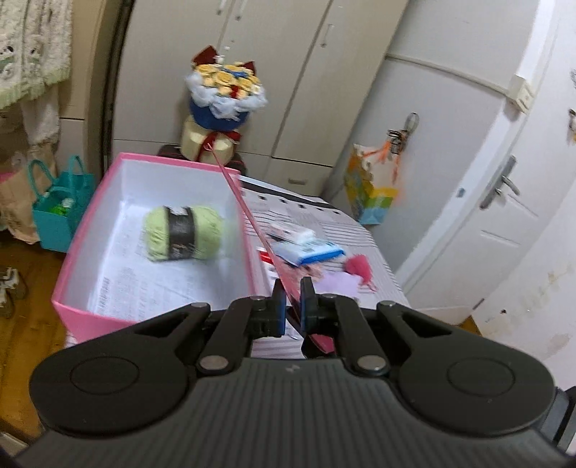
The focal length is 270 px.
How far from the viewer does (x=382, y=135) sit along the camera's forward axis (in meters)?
1.064

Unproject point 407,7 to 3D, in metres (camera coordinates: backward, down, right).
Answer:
(-0.895, -1.041, 0.566)

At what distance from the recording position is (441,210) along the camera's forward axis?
2.502 feet

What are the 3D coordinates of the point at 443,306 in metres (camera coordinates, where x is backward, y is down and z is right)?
(-1.199, 0.443, 0.800)

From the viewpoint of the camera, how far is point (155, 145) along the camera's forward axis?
964 mm

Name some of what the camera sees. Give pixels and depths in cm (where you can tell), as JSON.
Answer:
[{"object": "open pink box", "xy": [83, 230], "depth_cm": 23.6}, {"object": "pink-and-lilac soft toy", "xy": [352, 269], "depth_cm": 50.3}, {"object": "teal bag", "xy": [61, 212]}, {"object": "green yarn ball", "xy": [182, 233], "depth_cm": 35.2}, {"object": "bouquet", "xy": [225, 94], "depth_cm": 69.3}, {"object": "thin pink box lid", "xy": [252, 220]}]

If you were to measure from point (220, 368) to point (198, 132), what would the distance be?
2.887 feet

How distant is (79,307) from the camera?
0.222 meters

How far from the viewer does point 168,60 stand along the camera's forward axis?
2.515 ft

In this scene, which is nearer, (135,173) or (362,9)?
(135,173)

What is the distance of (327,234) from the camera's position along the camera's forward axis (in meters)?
0.603

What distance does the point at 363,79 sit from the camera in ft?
3.501

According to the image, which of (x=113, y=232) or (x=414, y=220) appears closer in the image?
(x=113, y=232)

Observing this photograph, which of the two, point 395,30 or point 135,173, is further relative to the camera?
point 395,30

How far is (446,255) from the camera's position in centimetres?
90.5

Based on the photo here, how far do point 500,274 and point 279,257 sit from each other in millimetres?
1414

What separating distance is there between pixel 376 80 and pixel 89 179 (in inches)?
53.77

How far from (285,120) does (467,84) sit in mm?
751
